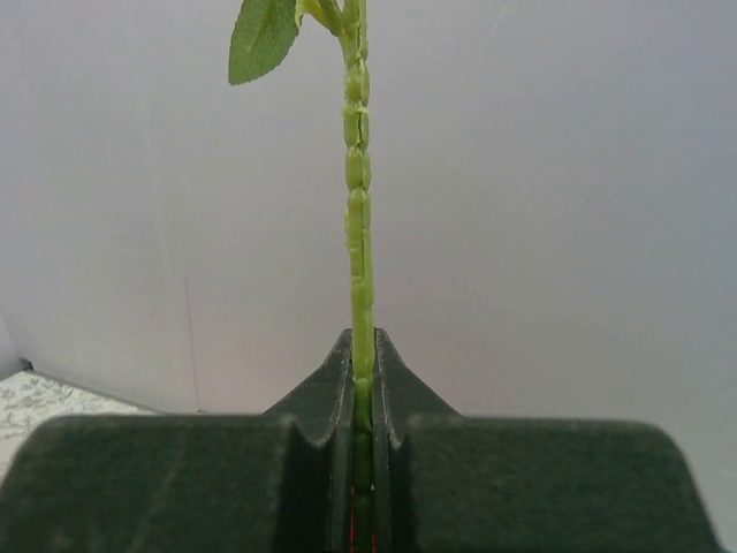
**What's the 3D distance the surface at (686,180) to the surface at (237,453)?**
roughly 0.416 m

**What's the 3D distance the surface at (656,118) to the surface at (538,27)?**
roughly 0.115 m

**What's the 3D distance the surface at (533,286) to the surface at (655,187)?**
roughly 0.126 m

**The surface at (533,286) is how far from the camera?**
Approximately 0.417 m.

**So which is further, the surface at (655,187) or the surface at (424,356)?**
The surface at (424,356) is the farther one.

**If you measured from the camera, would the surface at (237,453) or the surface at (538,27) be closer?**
The surface at (237,453) is closest.

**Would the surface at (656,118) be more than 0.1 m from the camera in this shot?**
Yes

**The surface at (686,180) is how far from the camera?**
It's about 0.347 m away.

